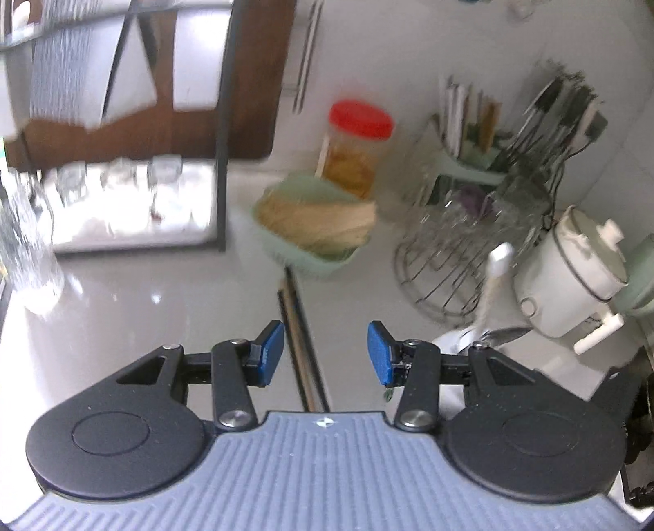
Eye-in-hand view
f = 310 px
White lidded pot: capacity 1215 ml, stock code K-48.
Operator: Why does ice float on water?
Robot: Ice is less dense than liquid water.
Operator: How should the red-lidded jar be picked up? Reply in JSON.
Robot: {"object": "red-lidded jar", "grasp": "around the body, below the lid", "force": "gentle but firm", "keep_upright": true}
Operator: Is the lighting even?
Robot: No, the left side of the counter is much brighter, with strong reflections.
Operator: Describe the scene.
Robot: A two-fingered gripper with blue pads reaches over a shiny pale counter with kitchen items on it. There is a green bowl, a jar with a red lid, a wire rack, a container of utensils and a white lidded pot. On the left, a dark metal rack holds small glasses, with a brown board behind it.
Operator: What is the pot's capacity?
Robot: 1215 ml
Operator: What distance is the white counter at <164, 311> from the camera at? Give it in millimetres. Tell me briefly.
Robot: Seen from the camera, the white counter at <164, 311> lies at a depth of 312 millimeters.
